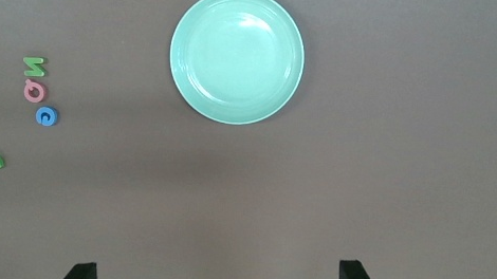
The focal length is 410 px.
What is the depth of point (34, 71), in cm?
64.0
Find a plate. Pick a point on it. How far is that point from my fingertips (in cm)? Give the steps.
Where the fingertips would meet: at (218, 268), depth ≈ 16.4 cm
Plate: at (237, 50), depth ≈ 62.2 cm
Ahead = object depth − fingertip depth = 62.2 − 16.4 = 45.8 cm
Right of the fingertips ≈ -0.2 cm
Down from the fingertips ≈ -16.6 cm
Straight-line distance = √(ahead² + right² + down²) = √(45.8² + (-0.2)² + (-16.6)²) = 48.7 cm
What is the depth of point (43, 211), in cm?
69.6
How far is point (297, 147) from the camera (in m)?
0.653
